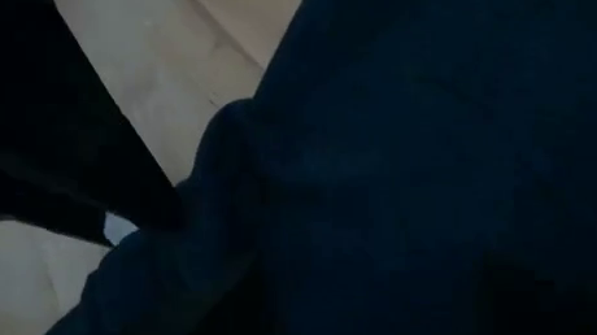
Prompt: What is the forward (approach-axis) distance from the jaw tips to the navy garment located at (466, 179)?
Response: Counting only the direction the gripper points, the navy garment located at (466, 179) is ahead of the jaw tips by 3 centimetres.

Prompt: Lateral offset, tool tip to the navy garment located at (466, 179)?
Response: The sideways correction needed to align the end effector with the navy garment located at (466, 179) is 3 centimetres to the right.

